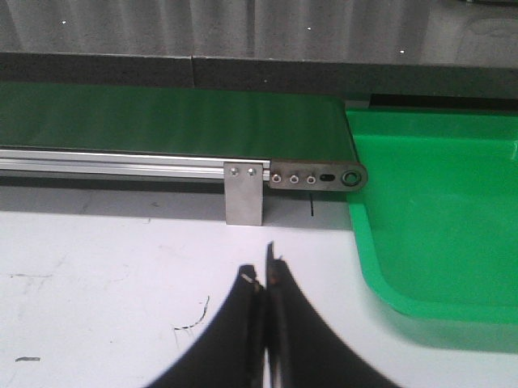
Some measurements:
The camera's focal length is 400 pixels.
Would the gripper have to move left or right to meet the green tray located at 434,214?
right

Along the gripper's forward direction, how far do the fingertips have left to the green tray located at 434,214? (in cm) Leave out the unit.
25.2

